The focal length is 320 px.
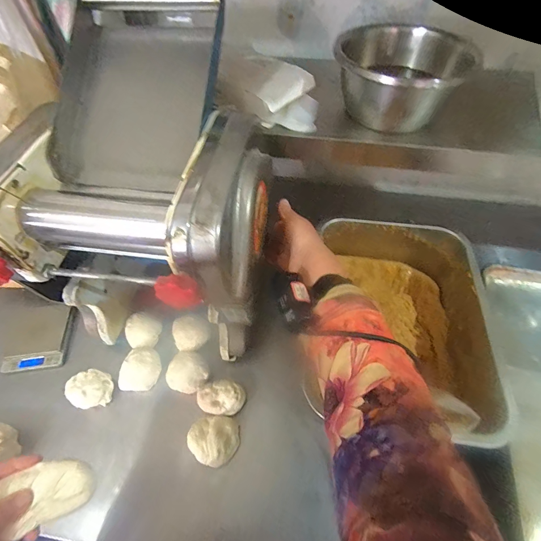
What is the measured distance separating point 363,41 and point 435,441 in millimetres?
532

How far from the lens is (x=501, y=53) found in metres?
0.612

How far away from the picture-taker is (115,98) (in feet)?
1.408

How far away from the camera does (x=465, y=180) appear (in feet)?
2.524

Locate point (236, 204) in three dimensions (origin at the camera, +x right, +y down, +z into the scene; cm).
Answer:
(-3.5, -6.8, 33.5)

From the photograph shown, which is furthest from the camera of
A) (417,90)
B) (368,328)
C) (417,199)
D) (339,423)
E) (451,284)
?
(417,199)

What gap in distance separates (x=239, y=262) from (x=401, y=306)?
0.347m

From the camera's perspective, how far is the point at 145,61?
43.2 cm

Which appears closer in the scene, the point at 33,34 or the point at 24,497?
the point at 24,497

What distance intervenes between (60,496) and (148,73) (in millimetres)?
508

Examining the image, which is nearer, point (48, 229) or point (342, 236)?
point (48, 229)

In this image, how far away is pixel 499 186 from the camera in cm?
78.2

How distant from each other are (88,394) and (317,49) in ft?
2.469

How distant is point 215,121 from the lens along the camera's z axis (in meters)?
0.393

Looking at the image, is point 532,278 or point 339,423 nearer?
point 339,423

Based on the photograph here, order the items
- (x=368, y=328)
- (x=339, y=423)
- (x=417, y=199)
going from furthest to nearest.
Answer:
(x=417, y=199)
(x=368, y=328)
(x=339, y=423)

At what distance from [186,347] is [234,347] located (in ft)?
0.330

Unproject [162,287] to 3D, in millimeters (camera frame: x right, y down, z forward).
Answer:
(-103, 16, 307)

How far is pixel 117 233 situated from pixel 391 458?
35.2 centimetres

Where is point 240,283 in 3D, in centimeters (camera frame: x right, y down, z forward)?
(-3.3, 1.4, 36.3)

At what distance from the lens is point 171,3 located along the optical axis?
1.325 ft

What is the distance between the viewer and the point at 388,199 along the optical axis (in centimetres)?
86.9

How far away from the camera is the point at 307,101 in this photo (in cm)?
50.1
